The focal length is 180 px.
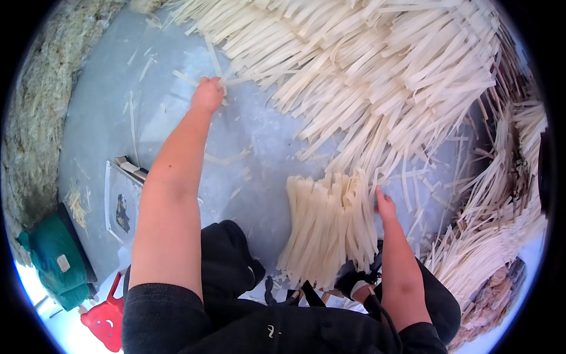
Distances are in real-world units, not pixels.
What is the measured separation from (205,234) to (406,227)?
0.689 metres

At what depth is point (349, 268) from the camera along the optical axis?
0.596 metres

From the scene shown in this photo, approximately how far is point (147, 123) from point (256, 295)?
0.780 m

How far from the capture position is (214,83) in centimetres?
38.5

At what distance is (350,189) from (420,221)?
409 mm

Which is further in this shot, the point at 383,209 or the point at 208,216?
the point at 208,216

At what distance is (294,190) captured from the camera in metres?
0.474

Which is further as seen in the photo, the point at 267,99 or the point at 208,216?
the point at 208,216

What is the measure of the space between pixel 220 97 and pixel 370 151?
435 millimetres

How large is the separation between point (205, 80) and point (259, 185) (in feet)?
1.087

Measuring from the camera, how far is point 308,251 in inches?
19.58

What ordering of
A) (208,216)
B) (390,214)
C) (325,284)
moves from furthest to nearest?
1. (208,216)
2. (325,284)
3. (390,214)

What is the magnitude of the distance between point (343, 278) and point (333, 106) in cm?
62.2

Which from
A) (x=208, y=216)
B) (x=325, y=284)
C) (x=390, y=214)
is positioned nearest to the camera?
(x=390, y=214)

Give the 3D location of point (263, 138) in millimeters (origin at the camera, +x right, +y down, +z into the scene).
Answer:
(-37, -100, 503)

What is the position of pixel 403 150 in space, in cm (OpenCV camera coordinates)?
(38.2, -6.9, 44.8)

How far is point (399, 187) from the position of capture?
512 mm

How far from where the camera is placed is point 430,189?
0.503 meters

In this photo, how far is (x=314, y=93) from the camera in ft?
1.490

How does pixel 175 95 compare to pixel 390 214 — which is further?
pixel 175 95

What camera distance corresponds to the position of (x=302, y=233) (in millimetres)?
496

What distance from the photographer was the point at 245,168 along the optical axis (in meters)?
0.519

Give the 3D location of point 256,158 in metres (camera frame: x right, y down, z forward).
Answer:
(-0.058, -0.044, 0.511)
